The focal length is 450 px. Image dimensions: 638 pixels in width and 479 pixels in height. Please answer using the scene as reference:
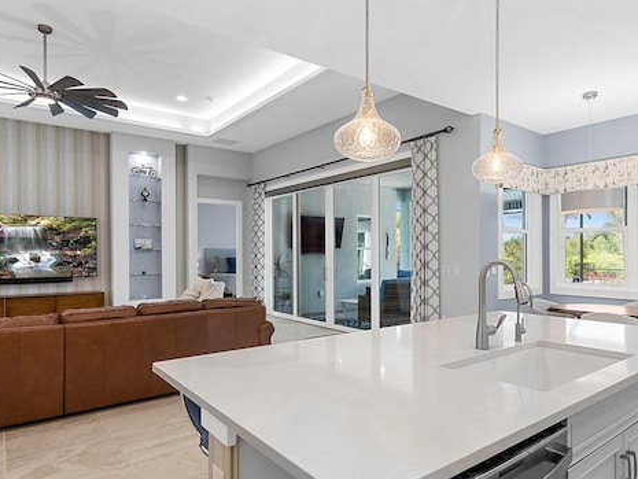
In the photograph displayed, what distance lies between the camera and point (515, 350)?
1751 mm

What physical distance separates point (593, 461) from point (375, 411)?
0.69 meters

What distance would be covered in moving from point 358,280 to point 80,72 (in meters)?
4.06

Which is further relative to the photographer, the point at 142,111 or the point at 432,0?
the point at 142,111

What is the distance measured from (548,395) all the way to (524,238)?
468 cm

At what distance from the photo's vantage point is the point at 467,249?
15.0 ft

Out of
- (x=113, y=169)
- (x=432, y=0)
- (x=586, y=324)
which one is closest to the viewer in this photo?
(x=586, y=324)

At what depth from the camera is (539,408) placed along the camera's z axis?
1028 mm

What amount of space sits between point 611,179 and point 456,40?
9.47 ft

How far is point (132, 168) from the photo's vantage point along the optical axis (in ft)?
23.7

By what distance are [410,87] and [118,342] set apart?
318 centimetres

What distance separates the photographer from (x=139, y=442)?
9.63ft

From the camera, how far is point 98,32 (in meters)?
4.29

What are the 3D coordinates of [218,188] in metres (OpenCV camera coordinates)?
(-1.76, -0.89, 8.30)

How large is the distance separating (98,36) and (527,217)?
16.1 feet

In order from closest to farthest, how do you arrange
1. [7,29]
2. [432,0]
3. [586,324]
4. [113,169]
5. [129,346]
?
[586,324] → [432,0] → [129,346] → [7,29] → [113,169]

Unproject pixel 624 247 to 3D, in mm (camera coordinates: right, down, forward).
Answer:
(3511, 95, 4782)

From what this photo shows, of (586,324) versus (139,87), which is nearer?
(586,324)

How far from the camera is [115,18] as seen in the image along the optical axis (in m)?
4.02

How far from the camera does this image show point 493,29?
294 cm

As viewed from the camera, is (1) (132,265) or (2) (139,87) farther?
(1) (132,265)

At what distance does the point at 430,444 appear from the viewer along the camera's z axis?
0.87m

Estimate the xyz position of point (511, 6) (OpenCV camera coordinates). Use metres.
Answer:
(1.17, -1.41, 2.67)
